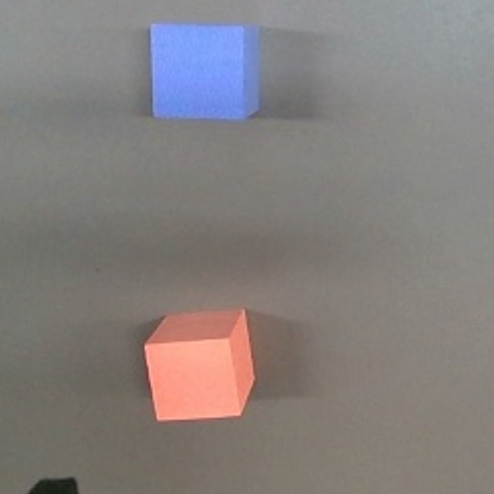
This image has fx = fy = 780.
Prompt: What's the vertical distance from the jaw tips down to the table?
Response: 16.3 inches

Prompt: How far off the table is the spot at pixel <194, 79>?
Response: 2.4 inches

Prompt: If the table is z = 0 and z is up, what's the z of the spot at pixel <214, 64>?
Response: 2.4 inches

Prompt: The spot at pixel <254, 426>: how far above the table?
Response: 0.0 inches

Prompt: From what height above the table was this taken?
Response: 22.0 inches

